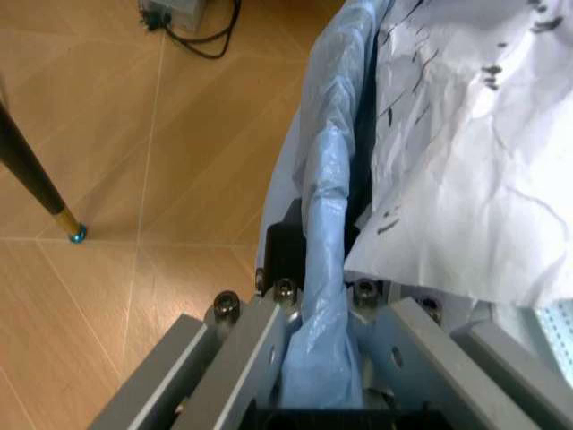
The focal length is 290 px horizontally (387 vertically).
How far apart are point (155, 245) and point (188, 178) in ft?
0.428

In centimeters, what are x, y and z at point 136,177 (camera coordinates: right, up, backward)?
(-32.8, 6.5, -64.2)

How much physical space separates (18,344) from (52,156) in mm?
292

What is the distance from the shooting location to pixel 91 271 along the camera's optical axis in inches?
22.92

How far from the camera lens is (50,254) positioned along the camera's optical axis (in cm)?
58.0

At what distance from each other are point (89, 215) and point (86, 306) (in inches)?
5.62

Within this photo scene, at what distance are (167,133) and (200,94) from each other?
109 mm

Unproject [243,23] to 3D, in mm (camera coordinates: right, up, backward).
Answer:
(-111, 389, -780)

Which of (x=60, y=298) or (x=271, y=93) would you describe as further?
(x=271, y=93)

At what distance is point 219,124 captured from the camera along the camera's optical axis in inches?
27.53

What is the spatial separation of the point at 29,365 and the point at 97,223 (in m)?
0.222

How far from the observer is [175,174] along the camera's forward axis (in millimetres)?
656

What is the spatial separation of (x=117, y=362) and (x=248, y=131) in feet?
1.500

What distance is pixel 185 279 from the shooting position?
0.604 m

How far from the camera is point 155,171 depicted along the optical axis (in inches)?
25.63

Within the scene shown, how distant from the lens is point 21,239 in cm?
57.9

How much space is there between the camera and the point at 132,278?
1.937 feet

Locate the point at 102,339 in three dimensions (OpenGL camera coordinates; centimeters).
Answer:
(-35.0, -17.7, -55.6)

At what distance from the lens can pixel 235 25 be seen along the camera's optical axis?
77.5 centimetres

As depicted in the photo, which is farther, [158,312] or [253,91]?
[253,91]

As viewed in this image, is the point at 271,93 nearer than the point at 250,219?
No
